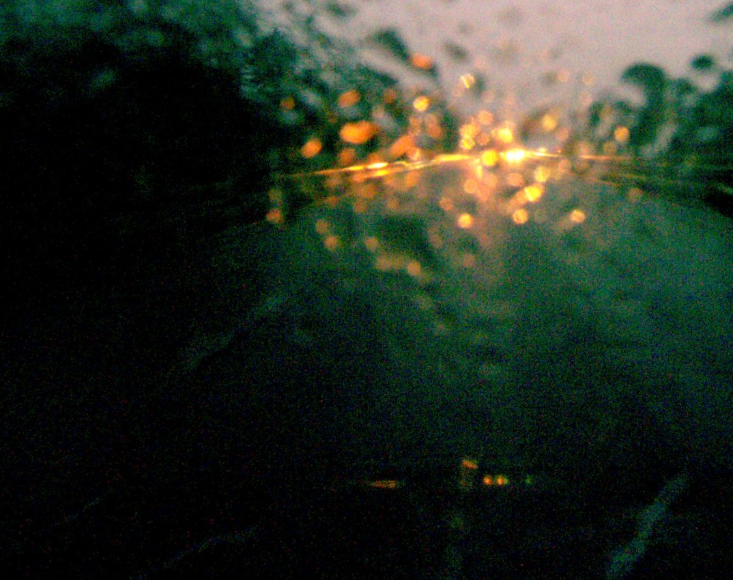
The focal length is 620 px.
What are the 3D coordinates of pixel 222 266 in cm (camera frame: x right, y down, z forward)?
(-228, -42, 1088)

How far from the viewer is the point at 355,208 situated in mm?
20662

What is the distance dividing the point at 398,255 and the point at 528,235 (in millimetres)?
3087

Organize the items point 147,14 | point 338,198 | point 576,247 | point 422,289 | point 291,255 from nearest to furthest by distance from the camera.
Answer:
point 422,289 < point 576,247 < point 291,255 < point 338,198 < point 147,14

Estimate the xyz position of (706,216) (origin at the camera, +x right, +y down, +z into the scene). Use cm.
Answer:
(780, -154, 1325)

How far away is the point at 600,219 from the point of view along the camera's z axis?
13609 millimetres

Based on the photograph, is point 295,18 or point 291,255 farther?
point 295,18

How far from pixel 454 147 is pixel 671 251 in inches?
259

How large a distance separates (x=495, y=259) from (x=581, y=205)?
29.6 feet

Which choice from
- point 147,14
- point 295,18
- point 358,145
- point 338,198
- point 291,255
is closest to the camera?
point 291,255

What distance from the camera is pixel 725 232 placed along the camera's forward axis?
1088 cm

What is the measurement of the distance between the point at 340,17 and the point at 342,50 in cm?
299

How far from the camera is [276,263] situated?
35.2 feet

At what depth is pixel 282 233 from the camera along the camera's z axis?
1487cm

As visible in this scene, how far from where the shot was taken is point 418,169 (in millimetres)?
57160

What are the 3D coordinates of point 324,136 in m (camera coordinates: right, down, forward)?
(-3.36, -12.09, 49.80)

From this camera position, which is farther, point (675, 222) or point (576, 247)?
point (675, 222)

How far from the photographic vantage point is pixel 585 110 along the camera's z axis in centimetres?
340

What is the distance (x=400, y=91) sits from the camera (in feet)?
238

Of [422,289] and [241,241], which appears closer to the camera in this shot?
[422,289]

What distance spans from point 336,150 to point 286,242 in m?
39.0

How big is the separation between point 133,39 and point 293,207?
10402 millimetres

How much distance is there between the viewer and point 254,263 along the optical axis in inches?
426
